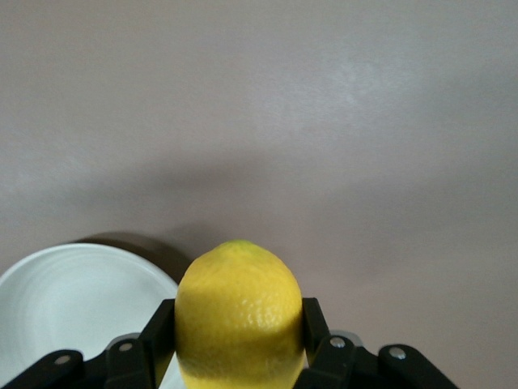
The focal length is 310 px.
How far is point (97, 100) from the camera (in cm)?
26.4
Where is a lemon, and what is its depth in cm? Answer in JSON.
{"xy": [238, 304], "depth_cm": 12.2}
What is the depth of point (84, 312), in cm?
28.6
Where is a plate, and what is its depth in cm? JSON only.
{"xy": [74, 296], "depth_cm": 28.3}
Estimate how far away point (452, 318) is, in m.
0.296
